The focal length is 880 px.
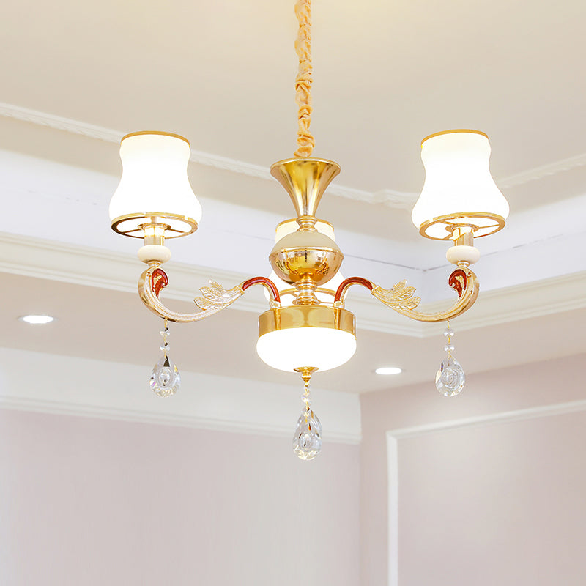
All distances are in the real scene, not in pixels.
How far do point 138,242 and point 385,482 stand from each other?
1.82 m

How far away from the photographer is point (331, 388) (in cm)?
394

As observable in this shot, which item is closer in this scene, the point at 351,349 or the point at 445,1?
the point at 351,349

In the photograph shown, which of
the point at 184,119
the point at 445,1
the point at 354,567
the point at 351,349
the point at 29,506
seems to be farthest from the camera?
the point at 354,567

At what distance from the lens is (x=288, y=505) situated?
12.2 feet

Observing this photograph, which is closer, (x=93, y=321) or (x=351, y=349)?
(x=351, y=349)

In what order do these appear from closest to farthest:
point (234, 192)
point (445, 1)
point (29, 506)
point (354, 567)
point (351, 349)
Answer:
1. point (351, 349)
2. point (445, 1)
3. point (234, 192)
4. point (29, 506)
5. point (354, 567)

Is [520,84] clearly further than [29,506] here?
No

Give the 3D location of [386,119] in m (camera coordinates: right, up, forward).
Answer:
(0.24, 0.44, 2.21)

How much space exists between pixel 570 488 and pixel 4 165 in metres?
2.20

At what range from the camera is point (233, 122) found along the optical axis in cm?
223

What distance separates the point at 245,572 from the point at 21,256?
1822 mm

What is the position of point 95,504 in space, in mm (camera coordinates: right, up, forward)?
(-745, -798, 3309)

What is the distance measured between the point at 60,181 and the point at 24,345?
91 cm

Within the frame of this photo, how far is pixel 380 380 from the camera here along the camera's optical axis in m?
3.73

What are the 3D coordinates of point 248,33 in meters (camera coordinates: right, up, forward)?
(-0.09, 0.54, 1.84)

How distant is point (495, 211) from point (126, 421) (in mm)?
2445

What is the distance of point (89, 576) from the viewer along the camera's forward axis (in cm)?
324

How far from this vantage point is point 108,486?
11.0 feet

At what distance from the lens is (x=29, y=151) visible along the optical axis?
2.39 m

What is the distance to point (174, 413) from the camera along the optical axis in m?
3.55

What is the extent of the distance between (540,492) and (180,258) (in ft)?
5.28

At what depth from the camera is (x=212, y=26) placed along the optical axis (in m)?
1.81
